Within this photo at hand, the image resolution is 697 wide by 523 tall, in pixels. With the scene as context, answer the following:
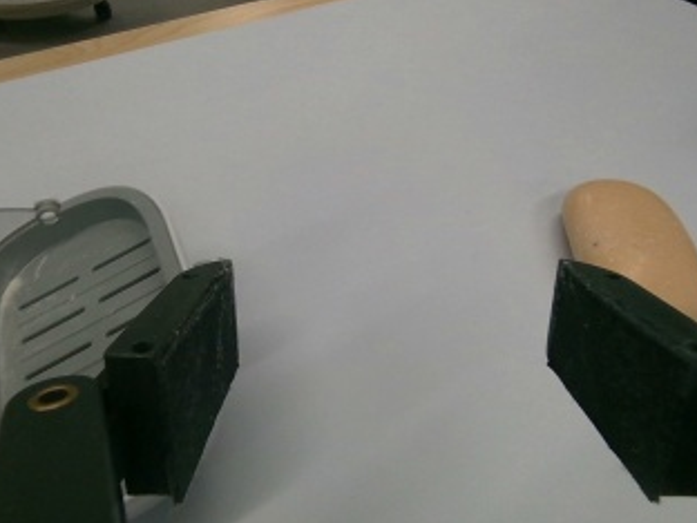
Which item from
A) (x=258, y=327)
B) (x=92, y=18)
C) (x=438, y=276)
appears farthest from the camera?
(x=92, y=18)

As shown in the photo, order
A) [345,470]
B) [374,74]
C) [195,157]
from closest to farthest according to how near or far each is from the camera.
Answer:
[345,470] → [195,157] → [374,74]

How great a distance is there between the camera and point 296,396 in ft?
0.652

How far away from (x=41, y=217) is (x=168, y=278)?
0.072 meters

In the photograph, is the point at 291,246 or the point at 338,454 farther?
the point at 291,246

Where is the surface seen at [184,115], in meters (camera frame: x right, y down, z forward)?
(-0.107, -0.095, 0.315)

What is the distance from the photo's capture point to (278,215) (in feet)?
0.858

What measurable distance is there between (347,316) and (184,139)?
16.2cm

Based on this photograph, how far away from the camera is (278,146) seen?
11.75 inches

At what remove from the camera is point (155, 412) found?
67mm

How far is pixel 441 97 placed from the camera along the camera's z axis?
1.110ft

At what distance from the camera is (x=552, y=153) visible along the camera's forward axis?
0.304 meters

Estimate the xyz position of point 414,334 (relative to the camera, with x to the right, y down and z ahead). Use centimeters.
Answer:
(3.0, 3.3, 21.9)

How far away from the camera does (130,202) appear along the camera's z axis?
191 millimetres

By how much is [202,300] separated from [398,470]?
130 mm

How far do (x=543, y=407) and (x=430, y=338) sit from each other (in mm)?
54

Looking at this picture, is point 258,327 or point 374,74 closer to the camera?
point 258,327

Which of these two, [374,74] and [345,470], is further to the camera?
[374,74]

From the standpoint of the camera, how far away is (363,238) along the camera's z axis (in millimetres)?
254

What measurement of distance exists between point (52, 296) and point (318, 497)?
129 mm

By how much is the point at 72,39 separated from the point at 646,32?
1.613 meters

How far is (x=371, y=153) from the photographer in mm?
298

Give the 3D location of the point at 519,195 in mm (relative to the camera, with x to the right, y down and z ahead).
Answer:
(98, -38, 278)
